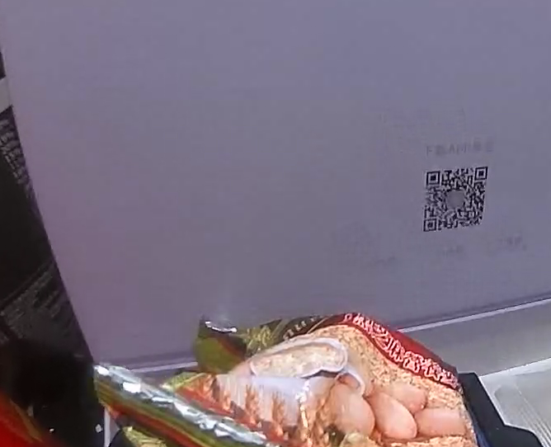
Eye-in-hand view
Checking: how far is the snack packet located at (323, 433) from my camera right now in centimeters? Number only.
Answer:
7.8
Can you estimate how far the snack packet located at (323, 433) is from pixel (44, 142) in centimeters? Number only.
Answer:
9.2
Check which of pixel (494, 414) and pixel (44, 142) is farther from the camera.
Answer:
pixel (44, 142)
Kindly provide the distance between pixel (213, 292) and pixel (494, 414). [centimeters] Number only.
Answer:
8.1
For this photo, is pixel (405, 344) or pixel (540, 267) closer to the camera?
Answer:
pixel (405, 344)
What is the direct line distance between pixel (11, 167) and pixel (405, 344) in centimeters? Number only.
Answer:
11.6
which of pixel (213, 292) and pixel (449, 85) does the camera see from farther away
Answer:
pixel (213, 292)
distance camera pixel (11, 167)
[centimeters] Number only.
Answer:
13.2
